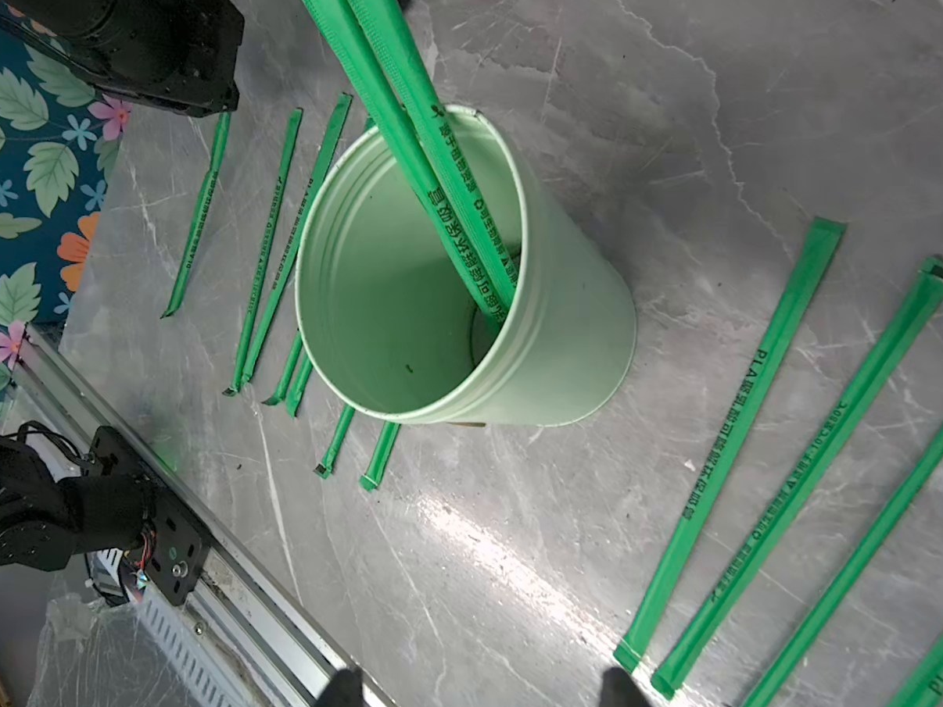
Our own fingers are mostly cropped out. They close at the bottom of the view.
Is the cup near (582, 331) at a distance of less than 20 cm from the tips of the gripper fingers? Yes.
